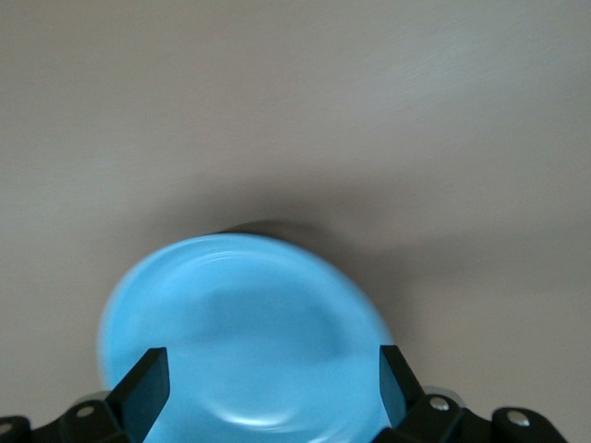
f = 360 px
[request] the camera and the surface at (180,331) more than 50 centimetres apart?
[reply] nope
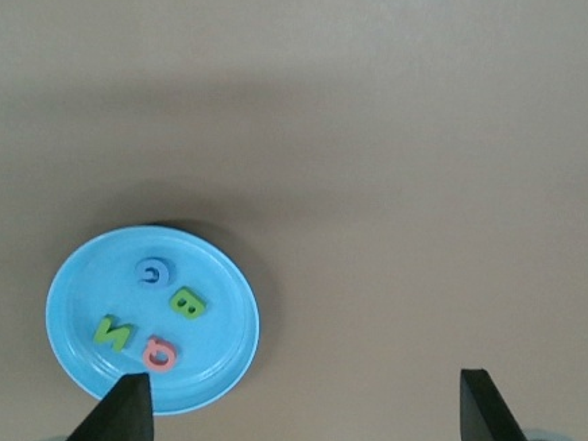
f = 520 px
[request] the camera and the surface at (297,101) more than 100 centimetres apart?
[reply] nope
